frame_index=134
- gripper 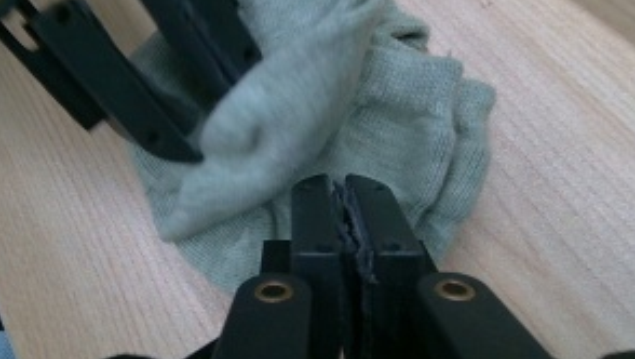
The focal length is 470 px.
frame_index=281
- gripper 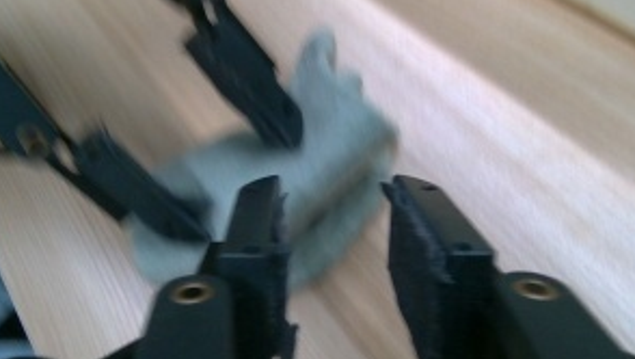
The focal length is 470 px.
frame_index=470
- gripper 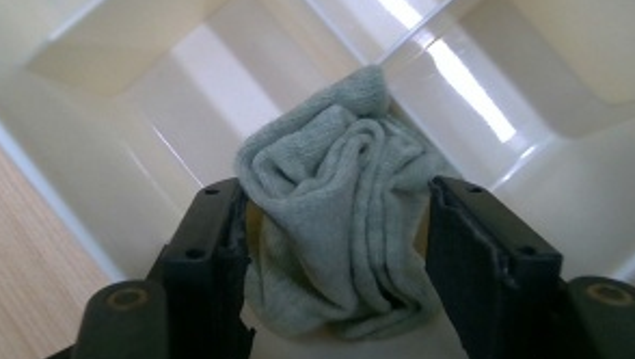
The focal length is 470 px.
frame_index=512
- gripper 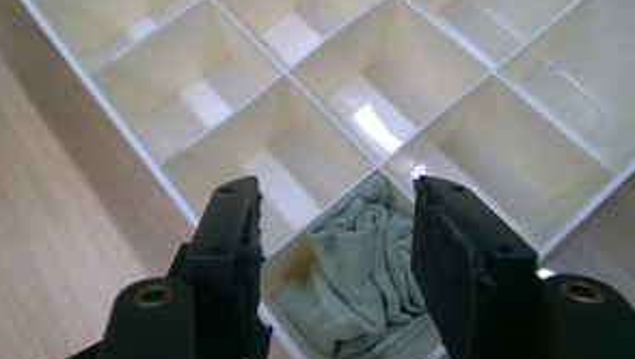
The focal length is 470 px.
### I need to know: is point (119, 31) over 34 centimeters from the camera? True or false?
false

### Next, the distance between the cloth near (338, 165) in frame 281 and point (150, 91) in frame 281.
12.3 centimeters

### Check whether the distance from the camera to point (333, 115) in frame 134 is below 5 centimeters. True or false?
false

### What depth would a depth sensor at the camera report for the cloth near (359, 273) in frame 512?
17.3 centimeters

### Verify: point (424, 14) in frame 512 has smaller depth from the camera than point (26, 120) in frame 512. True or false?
true

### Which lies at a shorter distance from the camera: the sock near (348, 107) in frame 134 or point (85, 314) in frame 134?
the sock near (348, 107) in frame 134

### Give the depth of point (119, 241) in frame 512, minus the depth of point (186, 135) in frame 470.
6.9 centimeters

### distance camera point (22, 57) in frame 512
26.8 centimeters

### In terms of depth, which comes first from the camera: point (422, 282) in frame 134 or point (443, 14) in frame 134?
point (422, 282) in frame 134

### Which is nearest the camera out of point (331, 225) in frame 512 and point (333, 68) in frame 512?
point (331, 225) in frame 512

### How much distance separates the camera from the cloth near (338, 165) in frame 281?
9.7 centimeters

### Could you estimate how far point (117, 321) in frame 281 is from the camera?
15.1 centimeters

